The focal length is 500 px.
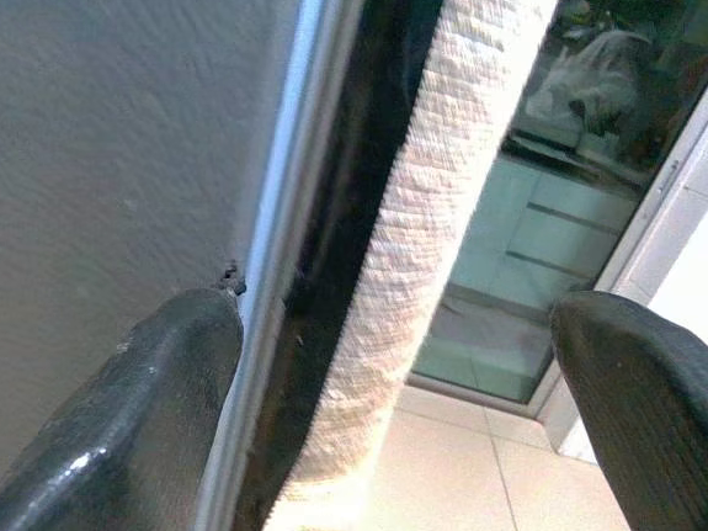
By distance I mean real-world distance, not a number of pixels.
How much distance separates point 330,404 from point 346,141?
6.0cm

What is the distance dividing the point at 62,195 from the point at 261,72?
50mm

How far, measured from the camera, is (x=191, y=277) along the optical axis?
0.375 feet

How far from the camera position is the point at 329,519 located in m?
0.139

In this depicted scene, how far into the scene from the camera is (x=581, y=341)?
0.089m

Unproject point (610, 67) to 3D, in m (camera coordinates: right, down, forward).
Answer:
(0.537, -0.415, 1.039)

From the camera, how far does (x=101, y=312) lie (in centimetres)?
11.7

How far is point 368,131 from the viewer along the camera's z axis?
3.45 inches

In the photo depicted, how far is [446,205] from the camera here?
0.100 meters

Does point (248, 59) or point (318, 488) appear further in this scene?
point (318, 488)

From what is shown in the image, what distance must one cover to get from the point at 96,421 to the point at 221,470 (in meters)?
0.077

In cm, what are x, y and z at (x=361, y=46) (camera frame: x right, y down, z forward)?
(0.1, -3.7, 8.3)

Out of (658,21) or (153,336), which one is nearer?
(153,336)

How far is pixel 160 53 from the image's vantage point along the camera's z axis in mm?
92

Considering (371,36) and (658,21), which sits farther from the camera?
(658,21)

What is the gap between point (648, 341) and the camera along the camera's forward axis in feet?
0.234

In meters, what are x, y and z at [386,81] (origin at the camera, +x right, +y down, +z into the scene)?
(0.005, -0.031, 0.084)

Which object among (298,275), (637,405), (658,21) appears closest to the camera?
(637,405)

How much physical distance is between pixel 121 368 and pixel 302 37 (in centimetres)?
6.0

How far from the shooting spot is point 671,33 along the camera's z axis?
0.980 m

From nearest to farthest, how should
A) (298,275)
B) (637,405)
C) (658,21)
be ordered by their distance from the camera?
(637,405) → (298,275) → (658,21)

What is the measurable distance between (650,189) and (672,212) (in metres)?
0.081
